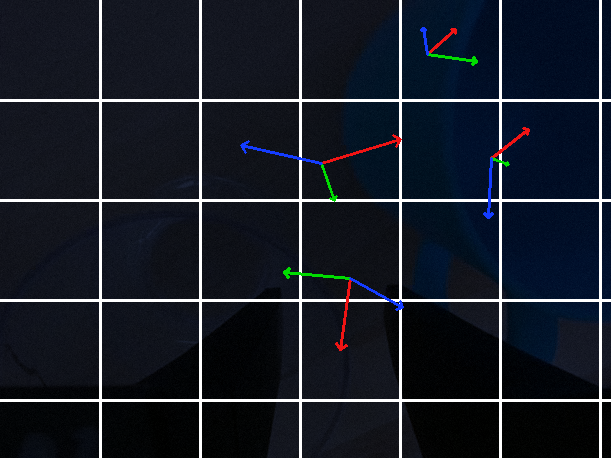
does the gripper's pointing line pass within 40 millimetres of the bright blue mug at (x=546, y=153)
No.

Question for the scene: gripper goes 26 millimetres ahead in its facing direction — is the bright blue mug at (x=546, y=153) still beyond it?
Yes.

